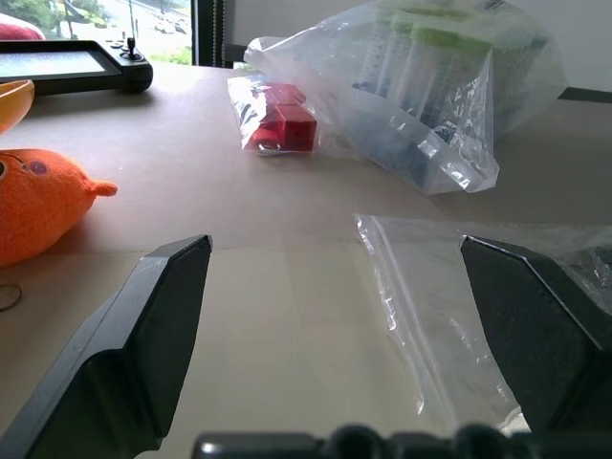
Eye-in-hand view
what depth is the surface at 477,58 at
=> 11 inches
Which one is less deep in the scene, the surface at 169,266 or the surface at 37,260?
=> The surface at 169,266
In three-dimensional space, how far apart are the surface at 37,260 and the surface at 213,417?
=> 5 inches
Tell me the distance from the camera to the surface at 213,417.
=> 5 inches
Find the depth of the surface at 312,30.
=> 12 inches
How far apart are the surface at 312,30 and the surface at 169,266 in real space, point to point?
=> 11 inches
Estimate the true distance between the surface at 104,408 and the surface at 589,404.
=> 3 inches
